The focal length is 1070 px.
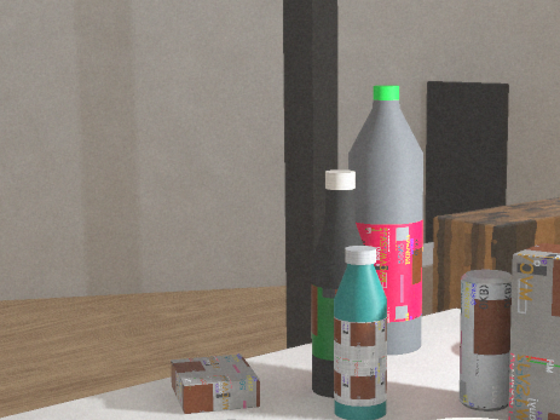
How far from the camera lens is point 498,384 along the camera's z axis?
1.038m

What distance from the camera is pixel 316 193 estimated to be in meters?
2.364

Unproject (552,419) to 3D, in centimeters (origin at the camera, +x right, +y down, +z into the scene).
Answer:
(25.4, 19.5, 98.2)

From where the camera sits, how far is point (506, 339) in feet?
3.393

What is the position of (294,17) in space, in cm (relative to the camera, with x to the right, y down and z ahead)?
(3.2, -42.2, 234.8)

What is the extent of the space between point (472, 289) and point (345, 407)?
0.551 feet

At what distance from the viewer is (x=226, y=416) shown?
41.08 inches

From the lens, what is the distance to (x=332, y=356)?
3.566 ft

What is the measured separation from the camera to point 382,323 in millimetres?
1020

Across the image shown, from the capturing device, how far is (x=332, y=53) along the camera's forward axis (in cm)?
234.7

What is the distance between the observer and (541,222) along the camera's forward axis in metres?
2.869

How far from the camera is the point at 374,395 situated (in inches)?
40.28

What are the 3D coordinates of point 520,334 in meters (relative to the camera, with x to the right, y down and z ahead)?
(0.226, 0.117, 0.991)
